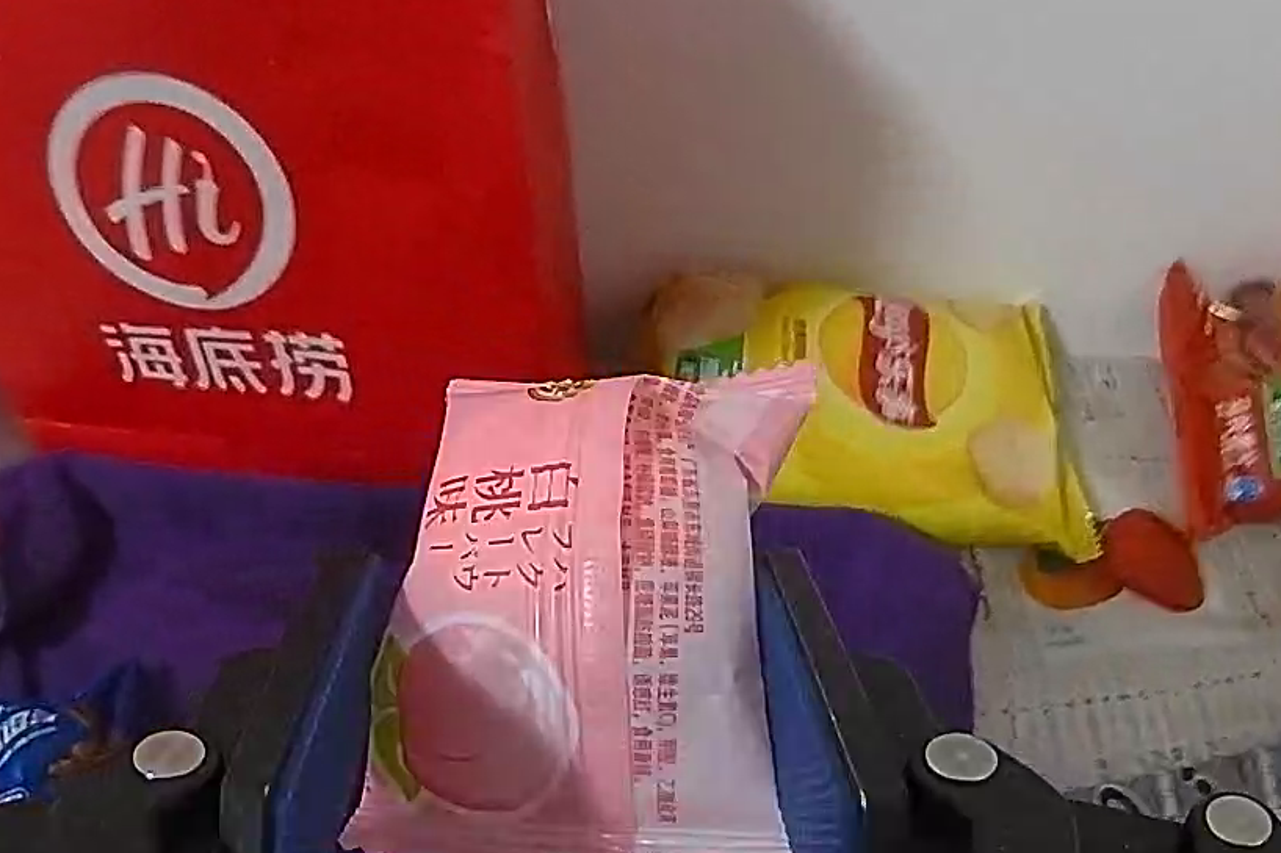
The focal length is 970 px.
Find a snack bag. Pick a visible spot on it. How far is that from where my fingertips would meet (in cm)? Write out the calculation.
Where the fingertips would meet: at (573, 594), depth ≈ 12.9 cm
Snack bag: at (567, 684), depth ≈ 9.9 cm
Forward = object depth − fingertip depth = 9.9 − 12.9 = -3.0 cm
Right of the fingertips ≈ -0.1 cm
Down from the fingertips ≈ 0.2 cm
Straight-line distance = √(forward² + right² + down²) = √((-3.0)² + (-0.1)² + 0.2²) = 3.0 cm
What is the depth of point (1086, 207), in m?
0.365
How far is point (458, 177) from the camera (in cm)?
25.1
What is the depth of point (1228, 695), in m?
0.266
